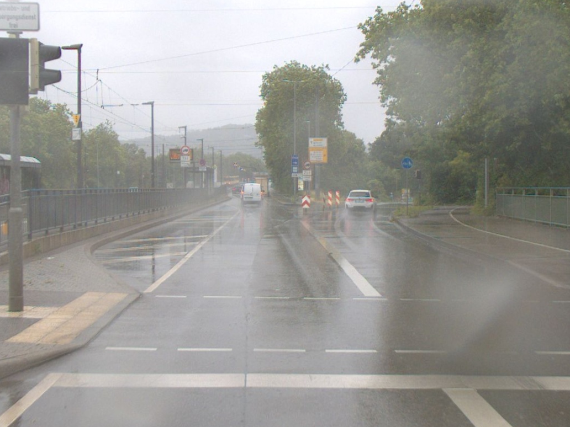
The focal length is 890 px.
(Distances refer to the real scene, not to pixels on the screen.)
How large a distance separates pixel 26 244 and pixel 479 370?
38.7ft

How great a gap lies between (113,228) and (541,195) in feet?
64.5

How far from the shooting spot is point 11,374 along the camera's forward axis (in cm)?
725

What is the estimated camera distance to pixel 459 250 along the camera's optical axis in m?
22.3

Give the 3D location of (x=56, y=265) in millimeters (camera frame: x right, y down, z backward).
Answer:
(-4050, 870, -15827)

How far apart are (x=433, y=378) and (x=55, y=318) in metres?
4.59

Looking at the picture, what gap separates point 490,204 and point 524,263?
26.8 meters

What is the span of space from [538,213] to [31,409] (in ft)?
94.7

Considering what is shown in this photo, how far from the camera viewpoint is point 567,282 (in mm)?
14968

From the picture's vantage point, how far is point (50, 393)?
6717 millimetres

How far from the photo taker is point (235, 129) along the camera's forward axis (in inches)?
2230

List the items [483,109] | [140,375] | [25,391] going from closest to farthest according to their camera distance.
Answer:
[25,391] < [140,375] < [483,109]

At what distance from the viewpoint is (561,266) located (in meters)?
16.6

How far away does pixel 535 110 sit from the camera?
39.1 meters

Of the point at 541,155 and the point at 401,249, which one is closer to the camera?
the point at 541,155

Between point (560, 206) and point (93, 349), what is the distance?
24.3 m

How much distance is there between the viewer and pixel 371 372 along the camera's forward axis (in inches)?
297

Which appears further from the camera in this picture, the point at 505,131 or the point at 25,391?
the point at 505,131

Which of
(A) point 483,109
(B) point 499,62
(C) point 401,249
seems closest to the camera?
(A) point 483,109

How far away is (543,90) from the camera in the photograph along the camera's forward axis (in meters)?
35.3

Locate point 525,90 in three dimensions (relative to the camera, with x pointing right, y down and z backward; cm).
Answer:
(945, -461, -3488)

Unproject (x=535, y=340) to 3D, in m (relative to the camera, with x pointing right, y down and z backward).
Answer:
(2.54, 1.23, -9.10)

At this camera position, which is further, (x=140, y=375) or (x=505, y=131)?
(x=505, y=131)
